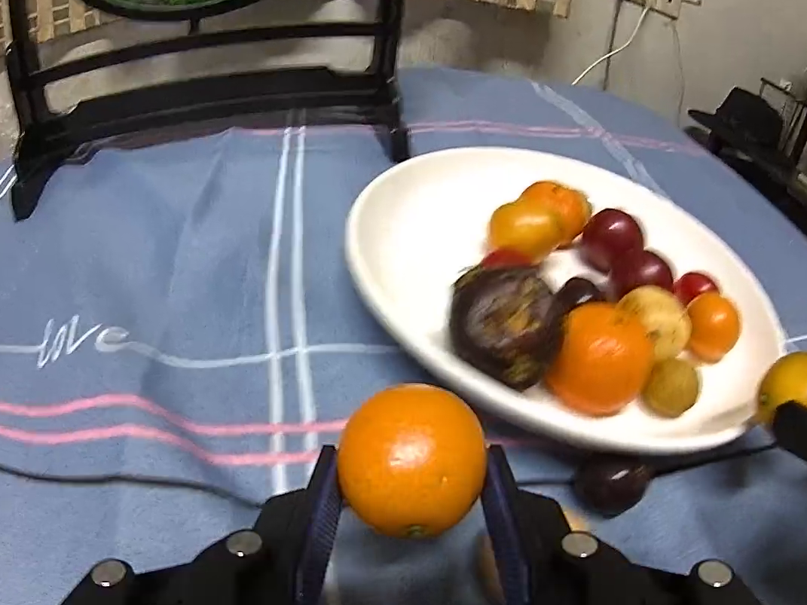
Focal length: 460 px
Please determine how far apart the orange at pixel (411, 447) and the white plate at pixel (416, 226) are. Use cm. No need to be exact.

19 centimeters

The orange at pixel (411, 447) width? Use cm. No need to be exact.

3 centimeters

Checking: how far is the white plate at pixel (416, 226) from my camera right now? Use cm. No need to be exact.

26 centimeters

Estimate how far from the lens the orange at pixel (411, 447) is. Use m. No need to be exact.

0.10 meters

